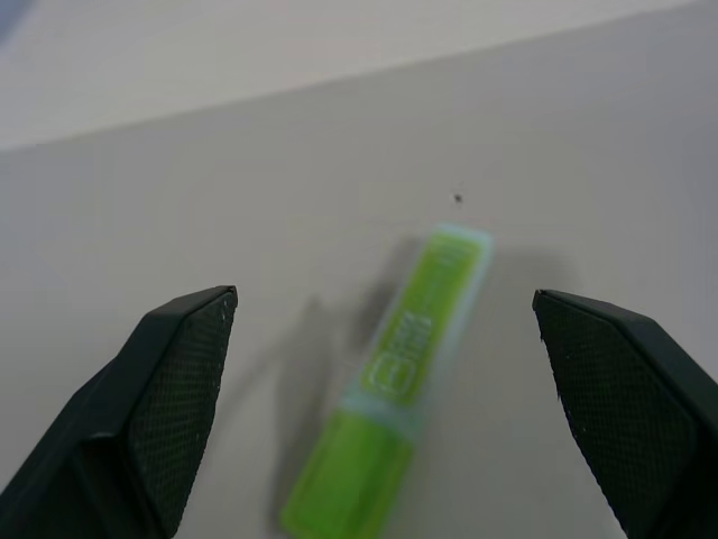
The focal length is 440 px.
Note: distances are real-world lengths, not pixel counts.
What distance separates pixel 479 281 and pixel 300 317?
0.200 feet

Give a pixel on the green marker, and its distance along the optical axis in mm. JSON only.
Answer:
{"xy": [404, 382], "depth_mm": 122}

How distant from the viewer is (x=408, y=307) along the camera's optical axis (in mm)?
137

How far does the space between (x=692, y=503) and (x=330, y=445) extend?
0.080 m

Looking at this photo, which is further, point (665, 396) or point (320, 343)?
point (320, 343)

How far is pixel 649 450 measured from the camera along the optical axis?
0.065 metres

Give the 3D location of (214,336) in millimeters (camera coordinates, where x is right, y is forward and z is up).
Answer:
(-29, 89, -13)

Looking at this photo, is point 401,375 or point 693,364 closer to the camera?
point 693,364

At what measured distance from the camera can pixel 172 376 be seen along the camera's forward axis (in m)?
0.069

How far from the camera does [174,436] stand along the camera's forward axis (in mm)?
69

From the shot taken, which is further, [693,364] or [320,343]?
[320,343]

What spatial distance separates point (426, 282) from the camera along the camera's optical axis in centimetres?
14.1

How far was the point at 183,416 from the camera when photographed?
0.239 feet

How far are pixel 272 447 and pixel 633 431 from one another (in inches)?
3.58

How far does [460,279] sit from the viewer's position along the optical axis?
13.9 cm

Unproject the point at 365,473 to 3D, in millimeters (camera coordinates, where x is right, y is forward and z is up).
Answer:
(2, 110, -51)

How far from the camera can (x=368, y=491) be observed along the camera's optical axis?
107mm

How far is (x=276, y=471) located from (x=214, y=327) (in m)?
0.053
